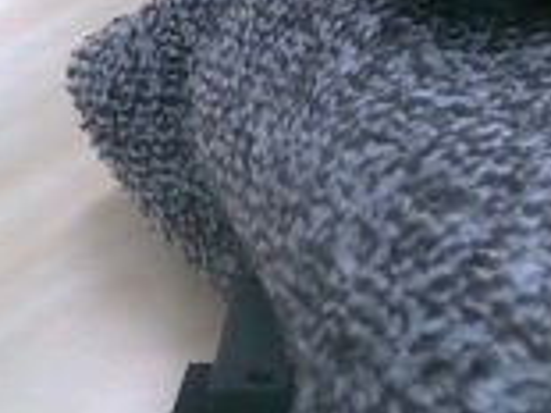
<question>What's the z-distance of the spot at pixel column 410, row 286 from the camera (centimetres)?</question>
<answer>The depth is 6.4 centimetres.</answer>
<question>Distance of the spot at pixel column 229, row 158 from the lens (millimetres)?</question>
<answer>Approximately 84 millimetres.</answer>
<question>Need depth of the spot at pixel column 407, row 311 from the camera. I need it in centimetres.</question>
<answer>Maybe 6.3 centimetres.</answer>
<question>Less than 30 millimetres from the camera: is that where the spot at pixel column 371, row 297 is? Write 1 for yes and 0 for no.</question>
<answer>0</answer>
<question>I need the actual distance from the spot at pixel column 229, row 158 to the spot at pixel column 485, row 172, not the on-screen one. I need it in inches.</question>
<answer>Roughly 1.1 inches.</answer>
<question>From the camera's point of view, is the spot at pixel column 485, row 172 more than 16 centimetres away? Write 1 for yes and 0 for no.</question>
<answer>0</answer>
